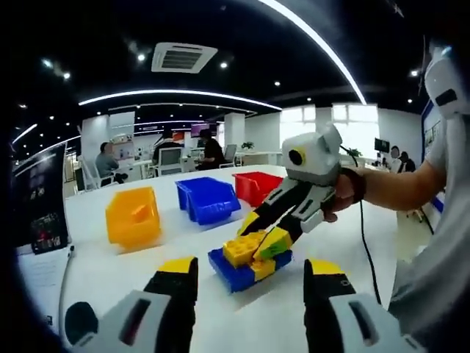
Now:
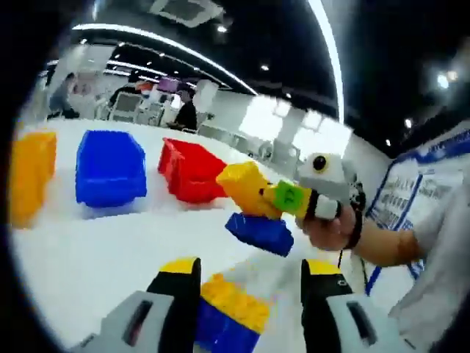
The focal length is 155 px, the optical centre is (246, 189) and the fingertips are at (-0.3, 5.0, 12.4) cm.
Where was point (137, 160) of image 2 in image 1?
[227, 190]
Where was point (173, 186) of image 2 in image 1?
[253, 199]
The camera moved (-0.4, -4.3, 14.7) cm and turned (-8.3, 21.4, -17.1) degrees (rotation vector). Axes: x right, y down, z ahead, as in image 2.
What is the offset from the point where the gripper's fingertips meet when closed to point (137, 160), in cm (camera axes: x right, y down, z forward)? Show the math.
Same point in image 1: (227, 190)
Lens distortion: too large to triangulate
Estimated depth ≈ 19.0 cm
Right of the camera ≈ -16.4 cm
Down from the camera ≈ -4.4 cm
From the fingertips = (right, down, depth) - fingertips = (-16.4, -4.4, 19.0) - (-0.3, 5.0, 12.4) = (-16.1, -9.4, 6.6) cm
Between the fingers? no
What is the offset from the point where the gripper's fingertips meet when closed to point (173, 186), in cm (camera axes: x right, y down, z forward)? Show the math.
Same point in image 1: (253, 199)
Lens distortion: too large to triangulate
Estimated depth ≈ 26.7 cm
Right of the camera ≈ -13.5 cm
Down from the camera ≈ -0.6 cm
From the fingertips = (right, down, depth) - fingertips = (-13.5, -0.6, 26.7) - (-0.3, 5.0, 12.4) = (-13.2, -5.6, 14.3) cm
Between the fingers? no
